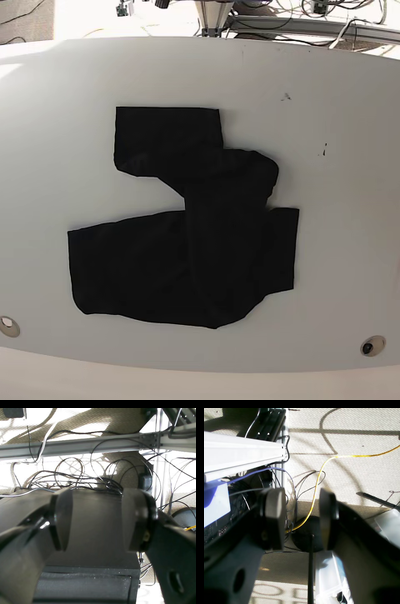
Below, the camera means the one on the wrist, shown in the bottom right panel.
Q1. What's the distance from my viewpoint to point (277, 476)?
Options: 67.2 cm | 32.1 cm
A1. 67.2 cm

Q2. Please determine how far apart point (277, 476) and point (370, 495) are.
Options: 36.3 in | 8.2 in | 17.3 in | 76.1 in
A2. 17.3 in

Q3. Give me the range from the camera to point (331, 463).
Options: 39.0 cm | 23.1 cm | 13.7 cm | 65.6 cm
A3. 65.6 cm

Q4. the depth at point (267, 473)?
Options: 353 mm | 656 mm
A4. 656 mm

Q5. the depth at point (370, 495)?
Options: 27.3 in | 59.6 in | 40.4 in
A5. 27.3 in

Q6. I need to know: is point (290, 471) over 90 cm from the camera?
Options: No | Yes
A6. No

